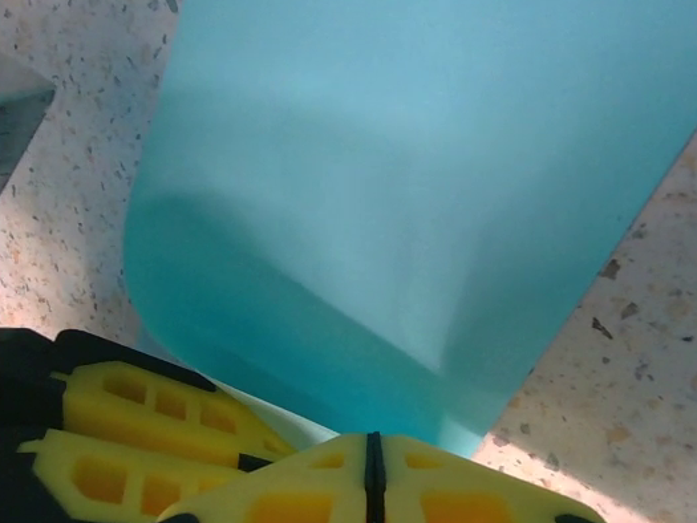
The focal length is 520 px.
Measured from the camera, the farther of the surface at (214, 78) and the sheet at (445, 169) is the surface at (214, 78).
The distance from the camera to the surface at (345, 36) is 95 mm.
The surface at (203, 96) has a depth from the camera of 117 mm.
